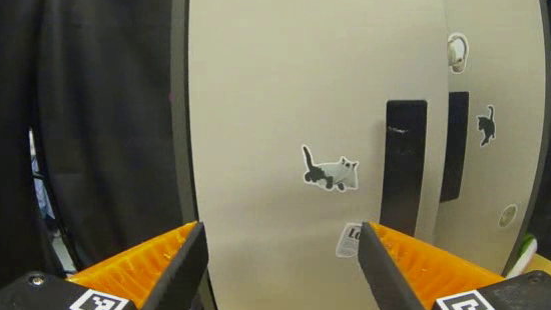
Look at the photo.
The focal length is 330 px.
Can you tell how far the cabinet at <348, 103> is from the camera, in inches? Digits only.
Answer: 10.6
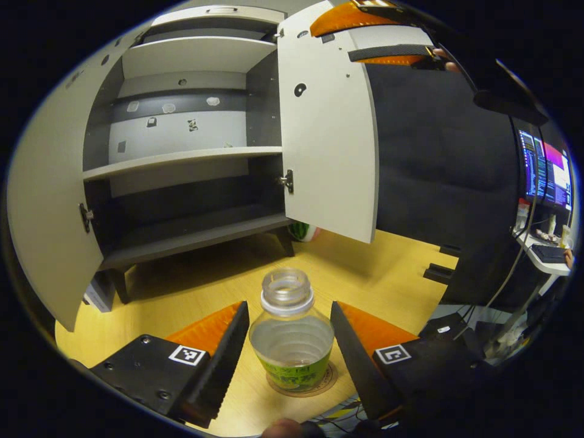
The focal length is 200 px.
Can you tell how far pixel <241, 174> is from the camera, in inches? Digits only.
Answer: 26.8
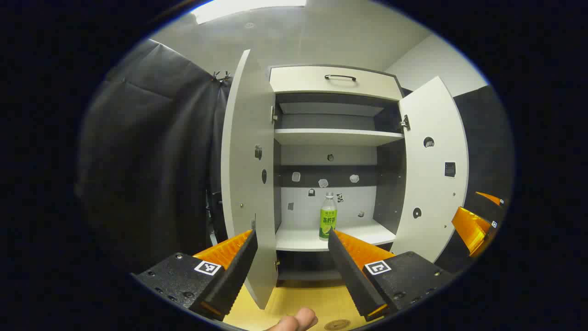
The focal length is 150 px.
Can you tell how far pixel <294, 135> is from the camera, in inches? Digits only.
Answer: 19.8
